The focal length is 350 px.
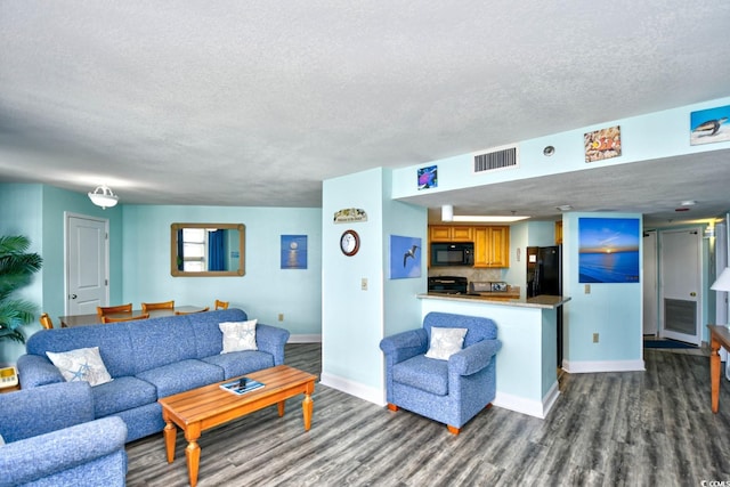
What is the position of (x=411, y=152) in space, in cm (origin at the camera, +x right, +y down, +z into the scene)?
(40, -80, 305)

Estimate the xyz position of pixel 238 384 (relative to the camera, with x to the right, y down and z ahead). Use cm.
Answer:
(-100, 112, 275)

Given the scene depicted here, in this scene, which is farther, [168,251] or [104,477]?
[168,251]

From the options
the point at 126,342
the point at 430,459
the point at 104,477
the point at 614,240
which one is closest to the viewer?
the point at 104,477

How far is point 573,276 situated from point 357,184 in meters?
3.12

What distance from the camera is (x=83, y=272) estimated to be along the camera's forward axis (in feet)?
16.4

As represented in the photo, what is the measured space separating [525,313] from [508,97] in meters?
2.09

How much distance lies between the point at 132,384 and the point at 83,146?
197 centimetres

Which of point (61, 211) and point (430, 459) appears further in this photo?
point (61, 211)

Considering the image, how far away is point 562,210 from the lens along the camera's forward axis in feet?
14.4

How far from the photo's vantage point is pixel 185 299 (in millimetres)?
6012

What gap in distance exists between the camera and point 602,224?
459cm

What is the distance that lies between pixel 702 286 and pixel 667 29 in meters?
6.39

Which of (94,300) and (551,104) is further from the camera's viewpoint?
(94,300)

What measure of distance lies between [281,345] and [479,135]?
2.69m

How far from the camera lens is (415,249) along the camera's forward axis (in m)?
3.94

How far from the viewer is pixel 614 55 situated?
159 centimetres

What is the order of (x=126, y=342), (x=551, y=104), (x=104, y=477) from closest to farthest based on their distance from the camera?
(x=104, y=477) → (x=551, y=104) → (x=126, y=342)

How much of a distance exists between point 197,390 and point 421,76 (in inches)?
107

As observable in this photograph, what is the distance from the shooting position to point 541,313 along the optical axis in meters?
3.18

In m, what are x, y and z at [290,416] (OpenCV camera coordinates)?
(-0.68, 1.58, 3.16)

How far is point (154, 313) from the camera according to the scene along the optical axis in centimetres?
424

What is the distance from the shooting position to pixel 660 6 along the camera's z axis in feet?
4.20
